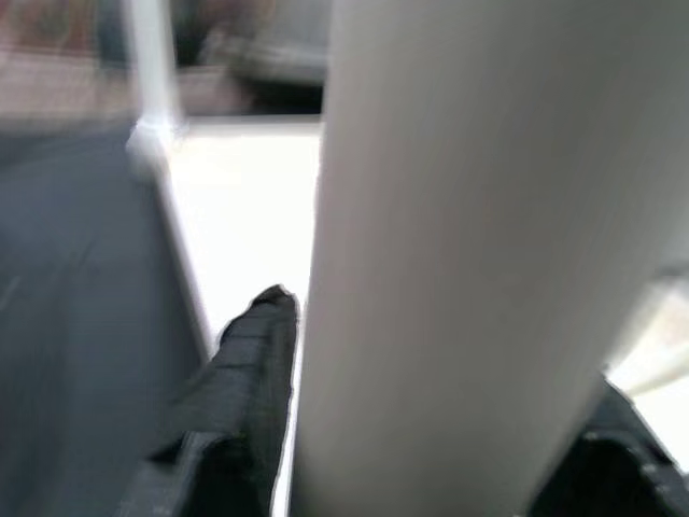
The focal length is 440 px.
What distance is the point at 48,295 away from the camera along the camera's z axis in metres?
0.281

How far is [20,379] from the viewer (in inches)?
8.92

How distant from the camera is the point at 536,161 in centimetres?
4.6

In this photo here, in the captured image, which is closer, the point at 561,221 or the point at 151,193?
the point at 561,221

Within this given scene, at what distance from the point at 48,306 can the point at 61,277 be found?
0.102 ft

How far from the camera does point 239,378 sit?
0.064 meters

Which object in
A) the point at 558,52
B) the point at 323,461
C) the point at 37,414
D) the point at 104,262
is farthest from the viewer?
the point at 104,262

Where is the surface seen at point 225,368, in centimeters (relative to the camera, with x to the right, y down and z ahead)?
(-1.8, 1.7, 6.6)

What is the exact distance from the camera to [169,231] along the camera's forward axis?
0.357 meters

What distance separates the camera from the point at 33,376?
0.229m

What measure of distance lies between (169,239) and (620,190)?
0.344m

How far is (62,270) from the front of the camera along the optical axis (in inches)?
11.95

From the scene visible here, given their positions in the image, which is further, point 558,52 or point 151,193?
point 151,193

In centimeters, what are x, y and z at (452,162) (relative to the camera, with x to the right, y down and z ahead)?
(1.2, -1.0, 4.9)

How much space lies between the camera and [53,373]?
23.2cm

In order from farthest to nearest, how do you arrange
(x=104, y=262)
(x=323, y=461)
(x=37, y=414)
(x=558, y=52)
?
(x=104, y=262), (x=37, y=414), (x=323, y=461), (x=558, y=52)

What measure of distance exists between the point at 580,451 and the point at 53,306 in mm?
302

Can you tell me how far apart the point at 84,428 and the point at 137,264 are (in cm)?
13.6

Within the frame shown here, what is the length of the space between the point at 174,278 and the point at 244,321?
24.9 cm

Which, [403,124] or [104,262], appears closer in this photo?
[403,124]

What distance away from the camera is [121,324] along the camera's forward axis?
266mm

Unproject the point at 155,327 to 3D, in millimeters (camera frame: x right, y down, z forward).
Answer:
(-115, 45, 267)

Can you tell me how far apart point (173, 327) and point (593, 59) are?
0.268m
